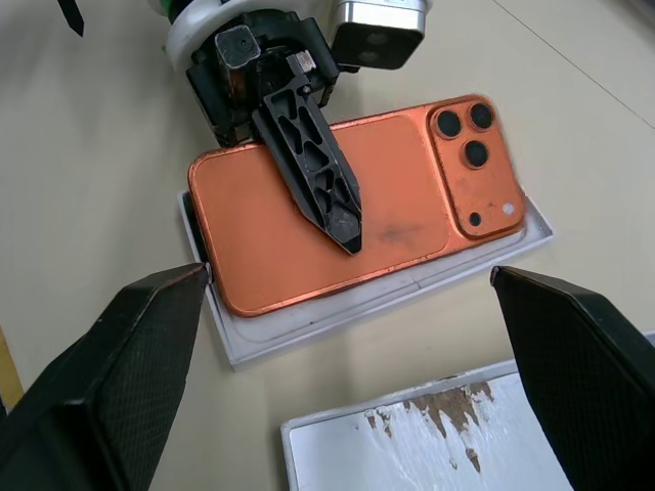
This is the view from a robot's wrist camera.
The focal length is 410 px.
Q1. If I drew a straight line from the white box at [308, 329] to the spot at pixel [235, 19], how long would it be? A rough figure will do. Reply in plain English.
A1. Best guess: 139 millimeters.

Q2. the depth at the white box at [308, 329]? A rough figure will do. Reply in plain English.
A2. The white box at [308, 329] sits about 198 millimeters away.

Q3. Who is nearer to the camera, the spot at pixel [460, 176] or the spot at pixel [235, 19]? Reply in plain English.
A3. I'd say the spot at pixel [235, 19].

